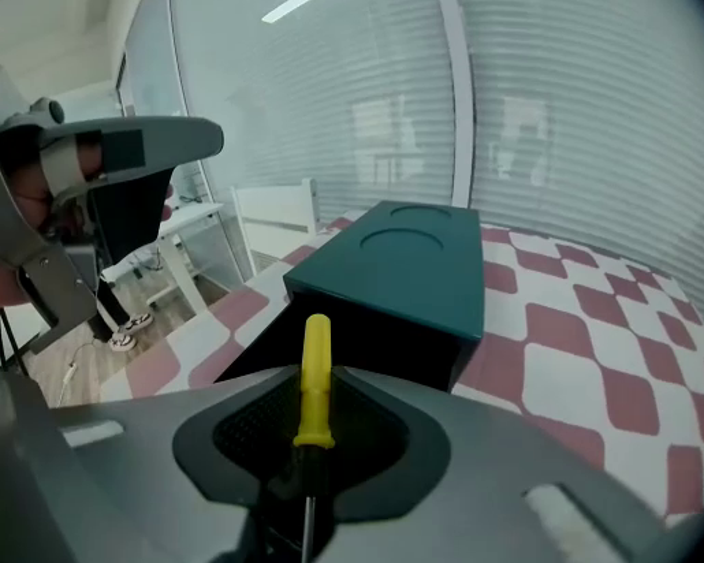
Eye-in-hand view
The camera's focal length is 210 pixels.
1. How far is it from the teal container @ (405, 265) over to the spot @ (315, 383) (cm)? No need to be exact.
11
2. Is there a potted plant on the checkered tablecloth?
No, there isn't.
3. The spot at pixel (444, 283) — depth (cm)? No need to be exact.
15
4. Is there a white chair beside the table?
Yes, there is.
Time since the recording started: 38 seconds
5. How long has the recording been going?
The recording has been going for 38 seconds.
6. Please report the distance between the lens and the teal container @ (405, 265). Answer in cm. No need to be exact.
17
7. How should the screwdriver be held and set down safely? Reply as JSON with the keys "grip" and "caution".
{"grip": "hold it firmly by the handle", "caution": "keep the metal shaft pointed away from people and lower it gently"}
